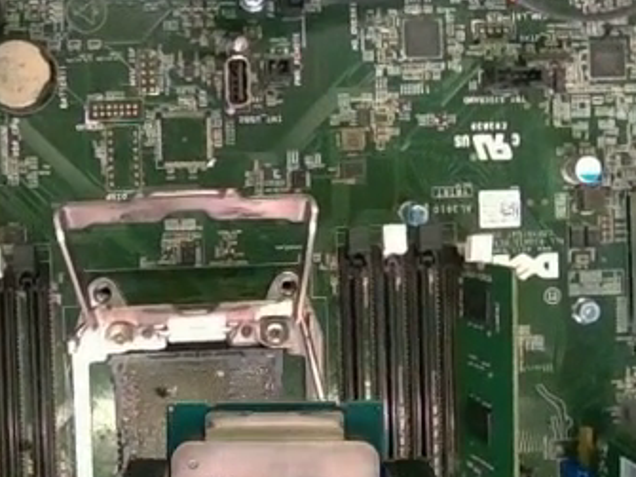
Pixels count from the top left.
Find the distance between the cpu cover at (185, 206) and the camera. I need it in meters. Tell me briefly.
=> Roughly 0.220m from the viewpoint.
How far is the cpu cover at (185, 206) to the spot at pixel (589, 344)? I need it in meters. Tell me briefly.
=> About 0.133m.
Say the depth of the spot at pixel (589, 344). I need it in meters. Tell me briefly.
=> It's 0.247m away.
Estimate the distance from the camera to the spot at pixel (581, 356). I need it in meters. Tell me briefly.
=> That's 0.246m.
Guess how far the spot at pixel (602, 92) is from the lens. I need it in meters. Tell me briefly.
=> Close to 0.242m.
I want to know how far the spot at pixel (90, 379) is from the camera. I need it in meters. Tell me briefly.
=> Roughly 0.222m.
